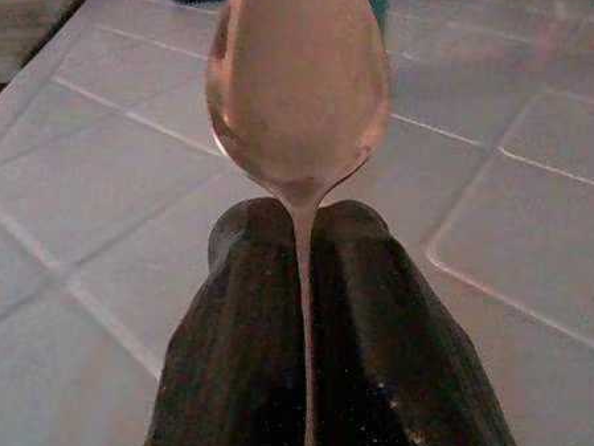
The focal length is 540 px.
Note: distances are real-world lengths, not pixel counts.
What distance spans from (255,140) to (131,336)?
0.295 feet

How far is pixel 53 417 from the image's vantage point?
0.475 ft

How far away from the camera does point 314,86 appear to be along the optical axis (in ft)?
0.37

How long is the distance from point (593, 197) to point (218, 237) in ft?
0.64

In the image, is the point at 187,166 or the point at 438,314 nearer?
the point at 438,314

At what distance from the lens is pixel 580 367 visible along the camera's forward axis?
16.6cm

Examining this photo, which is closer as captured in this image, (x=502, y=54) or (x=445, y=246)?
(x=445, y=246)

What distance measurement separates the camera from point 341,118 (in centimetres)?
11.3

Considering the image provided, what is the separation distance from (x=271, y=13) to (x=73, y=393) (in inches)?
4.63

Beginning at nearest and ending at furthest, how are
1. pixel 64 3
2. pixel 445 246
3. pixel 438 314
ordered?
1. pixel 438 314
2. pixel 445 246
3. pixel 64 3

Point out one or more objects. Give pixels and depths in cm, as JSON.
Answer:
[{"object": "spoon", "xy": [299, 78], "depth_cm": 11.4}]

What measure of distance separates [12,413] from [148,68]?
0.28 m

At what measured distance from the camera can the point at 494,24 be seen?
0.45 metres

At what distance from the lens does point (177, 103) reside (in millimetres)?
315

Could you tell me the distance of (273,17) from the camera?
11.5 cm

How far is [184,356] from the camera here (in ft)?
0.20

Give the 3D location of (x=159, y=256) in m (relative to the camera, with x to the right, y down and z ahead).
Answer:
(-0.052, 0.013, 0.200)

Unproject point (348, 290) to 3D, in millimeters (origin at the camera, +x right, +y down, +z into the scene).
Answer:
(6, 9, 70)
